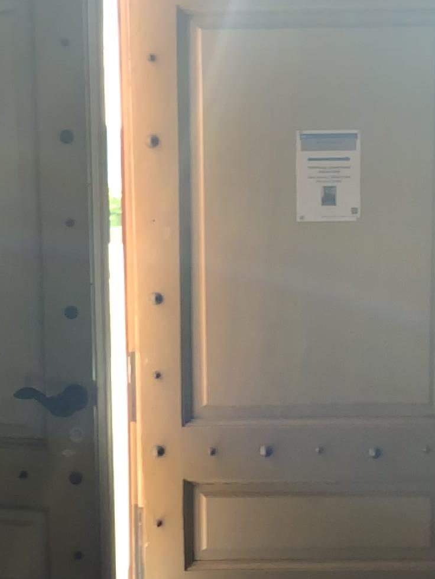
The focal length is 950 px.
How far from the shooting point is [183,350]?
320cm

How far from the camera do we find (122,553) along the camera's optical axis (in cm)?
336

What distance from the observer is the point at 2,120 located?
9.44 ft

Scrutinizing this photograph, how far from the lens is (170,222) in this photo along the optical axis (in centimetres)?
316

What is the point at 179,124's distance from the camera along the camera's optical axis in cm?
312

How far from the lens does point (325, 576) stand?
10.7 feet

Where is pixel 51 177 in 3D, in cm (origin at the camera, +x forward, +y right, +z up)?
(284, -50, 33)

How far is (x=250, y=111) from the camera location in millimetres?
3102

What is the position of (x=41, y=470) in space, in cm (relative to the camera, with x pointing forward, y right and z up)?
(294, -54, -56)

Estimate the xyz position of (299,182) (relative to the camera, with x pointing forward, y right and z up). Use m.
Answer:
(3.12, 0.27, 0.35)

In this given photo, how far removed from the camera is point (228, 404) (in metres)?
3.22

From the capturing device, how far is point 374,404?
319 cm
